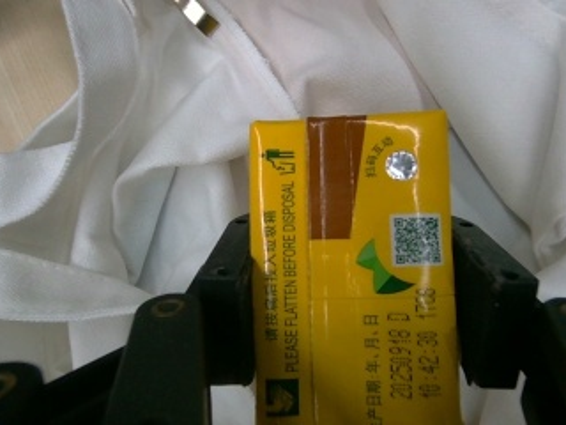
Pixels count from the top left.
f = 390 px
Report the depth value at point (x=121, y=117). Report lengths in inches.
Maybe 5.6in.
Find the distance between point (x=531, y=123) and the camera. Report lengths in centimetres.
The camera is 15.0cm from point (x=531, y=123).
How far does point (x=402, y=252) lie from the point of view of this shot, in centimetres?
Estimated at 7.3cm.
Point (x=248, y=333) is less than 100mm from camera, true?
yes
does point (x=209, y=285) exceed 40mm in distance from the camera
yes
